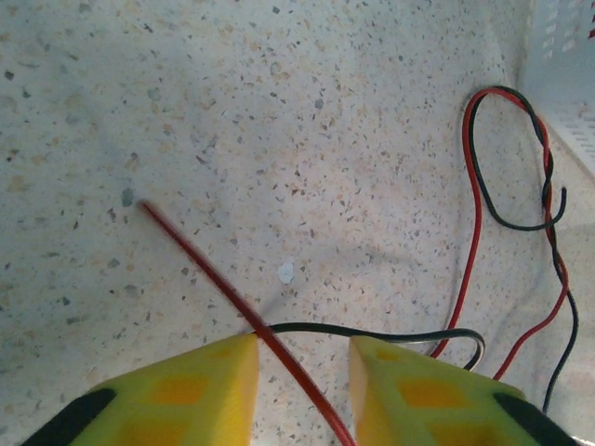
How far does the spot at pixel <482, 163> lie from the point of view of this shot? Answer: Around 22.7 cm.
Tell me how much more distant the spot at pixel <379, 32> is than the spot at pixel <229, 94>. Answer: by 4.5 cm
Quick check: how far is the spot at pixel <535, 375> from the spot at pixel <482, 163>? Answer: Somewhere around 17.2 cm.
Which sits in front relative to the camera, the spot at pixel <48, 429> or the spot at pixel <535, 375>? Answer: The spot at pixel <48, 429> is nearer.
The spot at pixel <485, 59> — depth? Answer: Around 23.0 cm.
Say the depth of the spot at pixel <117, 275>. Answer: 10.7 cm from the camera.
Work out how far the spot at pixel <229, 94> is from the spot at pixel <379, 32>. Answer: Looks like 9.1 cm.
